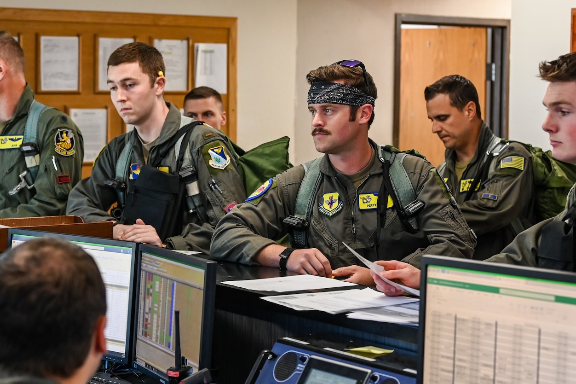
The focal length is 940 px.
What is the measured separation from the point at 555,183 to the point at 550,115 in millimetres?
1916

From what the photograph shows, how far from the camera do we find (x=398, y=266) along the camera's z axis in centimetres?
277

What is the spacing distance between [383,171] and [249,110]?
403cm

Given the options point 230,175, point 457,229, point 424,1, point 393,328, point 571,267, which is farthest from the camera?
point 424,1

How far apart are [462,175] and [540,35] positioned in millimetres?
1498

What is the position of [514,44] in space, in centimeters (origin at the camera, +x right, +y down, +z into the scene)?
(144, -93, 602)

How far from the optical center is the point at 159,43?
6.98 m

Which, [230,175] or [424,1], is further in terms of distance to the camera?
[424,1]

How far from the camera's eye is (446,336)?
184cm

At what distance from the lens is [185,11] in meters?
7.09

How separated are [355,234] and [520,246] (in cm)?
76

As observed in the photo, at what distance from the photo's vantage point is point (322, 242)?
353cm

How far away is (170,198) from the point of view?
13.2 ft

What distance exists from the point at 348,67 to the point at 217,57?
3.77 meters

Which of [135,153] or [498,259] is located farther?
[135,153]

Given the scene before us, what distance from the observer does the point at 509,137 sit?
6.01m

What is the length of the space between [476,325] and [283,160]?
2394 mm

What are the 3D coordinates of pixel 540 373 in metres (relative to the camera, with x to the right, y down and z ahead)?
(0.45, 0.32, 1.70)

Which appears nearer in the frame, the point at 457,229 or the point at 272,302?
the point at 272,302

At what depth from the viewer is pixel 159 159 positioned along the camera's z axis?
417cm

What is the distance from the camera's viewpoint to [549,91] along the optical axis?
2847mm

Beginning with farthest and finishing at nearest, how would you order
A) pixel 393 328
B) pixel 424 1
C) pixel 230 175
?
pixel 424 1, pixel 230 175, pixel 393 328

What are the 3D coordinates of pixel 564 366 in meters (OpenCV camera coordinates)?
(0.49, 0.31, 1.67)
